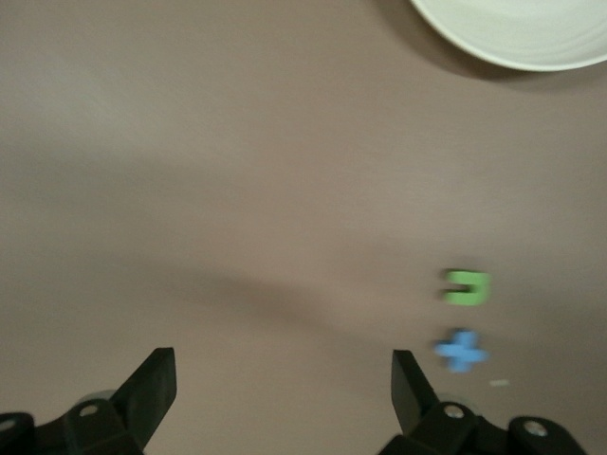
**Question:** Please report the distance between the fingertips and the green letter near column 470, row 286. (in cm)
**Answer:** 15.0cm, roughly.

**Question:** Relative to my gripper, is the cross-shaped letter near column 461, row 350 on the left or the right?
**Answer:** Right!

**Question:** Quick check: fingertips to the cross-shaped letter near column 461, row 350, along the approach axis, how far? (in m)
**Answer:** The cross-shaped letter near column 461, row 350 is 0.082m ahead.

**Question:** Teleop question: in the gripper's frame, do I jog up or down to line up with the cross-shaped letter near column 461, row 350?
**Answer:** It's down in the gripper's frame.

